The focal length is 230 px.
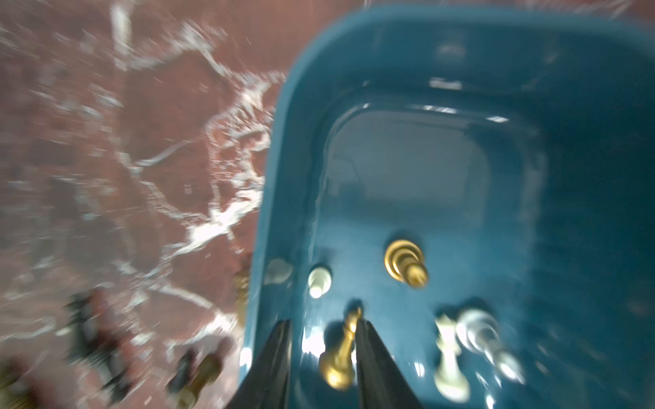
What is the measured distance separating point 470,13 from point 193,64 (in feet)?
0.59

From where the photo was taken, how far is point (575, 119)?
0.390ft

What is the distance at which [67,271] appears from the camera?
0.639 feet

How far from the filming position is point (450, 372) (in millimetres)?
144

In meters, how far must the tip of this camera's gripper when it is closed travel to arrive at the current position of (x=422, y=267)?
0.07

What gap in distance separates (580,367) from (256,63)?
24.7 centimetres

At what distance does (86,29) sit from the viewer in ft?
0.60

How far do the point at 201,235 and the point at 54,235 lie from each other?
0.13 metres

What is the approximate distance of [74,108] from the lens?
18.8 cm

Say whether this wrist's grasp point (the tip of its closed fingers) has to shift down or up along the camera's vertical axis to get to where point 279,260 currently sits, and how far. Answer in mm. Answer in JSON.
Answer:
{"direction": "up", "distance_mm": 21}

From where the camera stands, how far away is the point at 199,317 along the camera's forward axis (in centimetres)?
18.1

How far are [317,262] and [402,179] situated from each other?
7.9cm

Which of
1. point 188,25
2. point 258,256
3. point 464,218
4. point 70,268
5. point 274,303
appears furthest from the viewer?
point 70,268

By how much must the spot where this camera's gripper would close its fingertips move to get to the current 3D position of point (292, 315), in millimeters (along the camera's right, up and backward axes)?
(-20, -23, -64)

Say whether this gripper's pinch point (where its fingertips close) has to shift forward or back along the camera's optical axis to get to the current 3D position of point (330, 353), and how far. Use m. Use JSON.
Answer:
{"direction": "forward", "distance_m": 0.059}

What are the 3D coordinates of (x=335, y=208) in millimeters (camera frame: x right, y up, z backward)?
(10, -4, -159)

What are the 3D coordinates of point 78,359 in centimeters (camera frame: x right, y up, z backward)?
(-19.2, -11.7, -18.2)

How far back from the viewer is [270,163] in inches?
3.98

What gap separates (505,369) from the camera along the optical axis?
117 millimetres

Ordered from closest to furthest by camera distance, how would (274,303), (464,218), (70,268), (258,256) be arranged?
(258,256) → (274,303) → (464,218) → (70,268)

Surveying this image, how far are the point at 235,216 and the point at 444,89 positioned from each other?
160 millimetres

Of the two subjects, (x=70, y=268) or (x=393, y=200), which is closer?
(x=393, y=200)

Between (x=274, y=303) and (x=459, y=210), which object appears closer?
(x=274, y=303)

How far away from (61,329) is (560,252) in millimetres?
370

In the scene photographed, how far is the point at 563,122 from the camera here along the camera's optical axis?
4.92 inches

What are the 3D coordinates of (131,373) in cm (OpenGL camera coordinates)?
(-15.7, -13.4, -19.1)

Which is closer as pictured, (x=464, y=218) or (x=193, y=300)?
(x=464, y=218)
